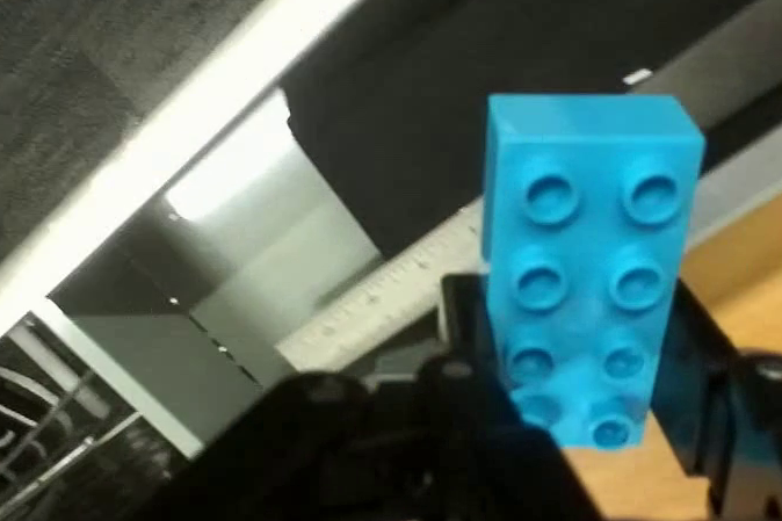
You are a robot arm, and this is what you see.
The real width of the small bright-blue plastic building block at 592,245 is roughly 3.4 cm.
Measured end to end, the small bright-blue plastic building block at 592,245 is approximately 6.6 cm.
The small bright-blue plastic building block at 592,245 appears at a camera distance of 14.4 cm.
